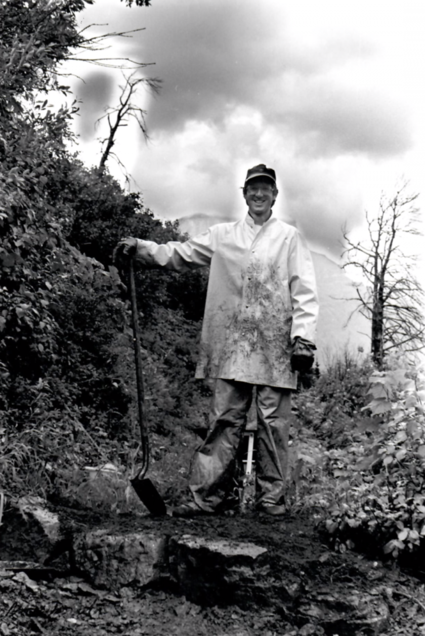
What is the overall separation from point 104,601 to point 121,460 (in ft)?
7.61

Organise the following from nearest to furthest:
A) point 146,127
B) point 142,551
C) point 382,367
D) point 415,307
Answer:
point 142,551
point 382,367
point 146,127
point 415,307

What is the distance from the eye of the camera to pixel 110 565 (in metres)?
3.26

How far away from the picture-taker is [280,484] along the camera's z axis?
396 cm

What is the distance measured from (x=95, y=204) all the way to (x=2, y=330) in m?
4.36

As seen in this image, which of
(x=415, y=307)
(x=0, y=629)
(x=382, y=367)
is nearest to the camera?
(x=0, y=629)

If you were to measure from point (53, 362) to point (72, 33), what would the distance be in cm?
285

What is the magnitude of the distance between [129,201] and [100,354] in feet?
9.68

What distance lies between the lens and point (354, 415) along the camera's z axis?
8.59 meters

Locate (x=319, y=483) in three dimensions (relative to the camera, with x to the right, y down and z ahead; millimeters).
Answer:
(723, 1127, 4453)

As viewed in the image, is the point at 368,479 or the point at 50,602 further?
the point at 368,479

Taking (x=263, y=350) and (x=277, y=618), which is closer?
(x=277, y=618)

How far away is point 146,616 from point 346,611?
2.98 ft

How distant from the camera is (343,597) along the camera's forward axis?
2.99 metres

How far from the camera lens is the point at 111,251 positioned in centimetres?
763

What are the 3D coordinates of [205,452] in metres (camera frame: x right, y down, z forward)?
(-0.05, 0.83, 4.05)

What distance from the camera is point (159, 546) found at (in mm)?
3307

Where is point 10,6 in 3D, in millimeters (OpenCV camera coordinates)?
(-1524, -2356, 4957)

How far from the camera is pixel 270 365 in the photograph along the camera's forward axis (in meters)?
3.99

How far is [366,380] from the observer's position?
31.9 feet

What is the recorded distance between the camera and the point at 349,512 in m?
3.46

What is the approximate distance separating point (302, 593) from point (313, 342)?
56.6 inches

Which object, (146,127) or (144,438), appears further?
(146,127)
